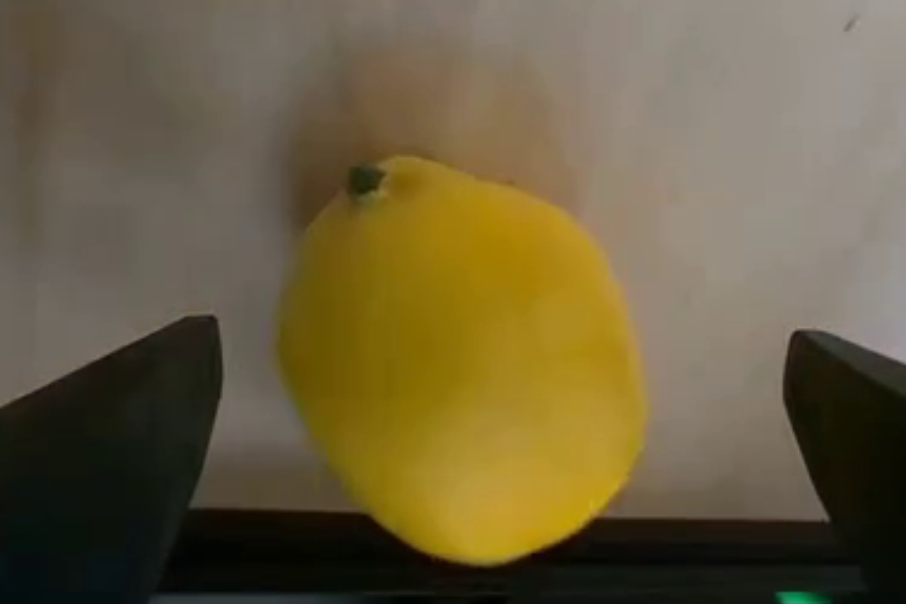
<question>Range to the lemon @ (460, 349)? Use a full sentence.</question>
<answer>The distance from the camera to the lemon @ (460, 349) is 10.8 cm.</answer>
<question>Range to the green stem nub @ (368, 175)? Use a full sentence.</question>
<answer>The distance from the camera to the green stem nub @ (368, 175) is 11.4 cm.</answer>
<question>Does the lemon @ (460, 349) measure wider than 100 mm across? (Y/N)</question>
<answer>N</answer>
